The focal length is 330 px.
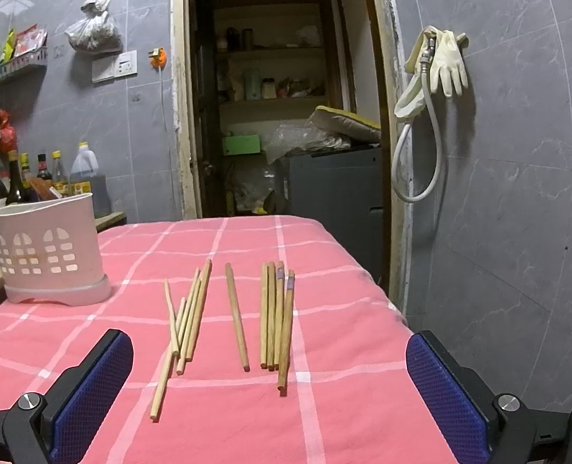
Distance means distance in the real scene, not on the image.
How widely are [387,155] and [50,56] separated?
4.338 feet

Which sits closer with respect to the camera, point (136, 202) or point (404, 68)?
point (404, 68)

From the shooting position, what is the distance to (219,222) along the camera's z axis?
0.67 m

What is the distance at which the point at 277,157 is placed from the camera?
1.57 metres

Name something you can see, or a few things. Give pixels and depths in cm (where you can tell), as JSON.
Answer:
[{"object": "grey tiled wall", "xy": [561, 202]}, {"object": "pink checked tablecloth", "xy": [323, 440], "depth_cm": 15.5}]

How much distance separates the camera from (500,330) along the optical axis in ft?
2.29

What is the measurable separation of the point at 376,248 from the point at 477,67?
0.98m

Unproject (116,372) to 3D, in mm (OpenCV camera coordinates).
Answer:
(-54, 46, 89)

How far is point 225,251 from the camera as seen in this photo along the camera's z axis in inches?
20.07

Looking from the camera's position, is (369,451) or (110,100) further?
(110,100)

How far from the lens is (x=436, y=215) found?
3.488ft

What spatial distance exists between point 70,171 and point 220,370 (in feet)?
3.53

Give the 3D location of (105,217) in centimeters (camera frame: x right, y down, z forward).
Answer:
(-57.9, -4.9, 93.8)

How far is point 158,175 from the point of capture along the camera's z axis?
1005 mm

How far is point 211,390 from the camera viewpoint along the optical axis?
0.20 meters

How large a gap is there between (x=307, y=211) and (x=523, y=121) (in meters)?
0.99

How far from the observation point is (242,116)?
7.308ft

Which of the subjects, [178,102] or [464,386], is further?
[178,102]
